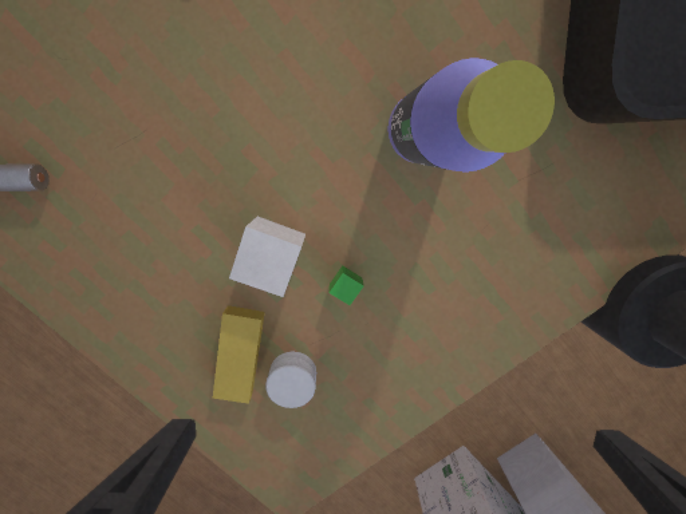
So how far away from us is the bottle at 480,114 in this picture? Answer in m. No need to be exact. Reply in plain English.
From the viewpoint of this photo, the bottle at 480,114 is 0.13 meters away.
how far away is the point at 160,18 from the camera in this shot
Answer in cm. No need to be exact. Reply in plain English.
In this image, the depth of the point at 160,18 is roughly 24 centimeters.
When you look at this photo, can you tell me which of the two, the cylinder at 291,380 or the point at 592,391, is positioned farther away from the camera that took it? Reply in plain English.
Checking the cylinder at 291,380 against the point at 592,391, the farther from the camera turns out to be the point at 592,391.
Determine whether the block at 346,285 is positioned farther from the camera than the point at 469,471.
nope
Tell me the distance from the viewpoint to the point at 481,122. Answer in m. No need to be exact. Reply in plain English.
The depth of the point at 481,122 is 0.13 meters.
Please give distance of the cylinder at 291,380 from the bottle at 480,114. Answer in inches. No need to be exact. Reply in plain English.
The cylinder at 291,380 and the bottle at 480,114 are 9 inches apart.
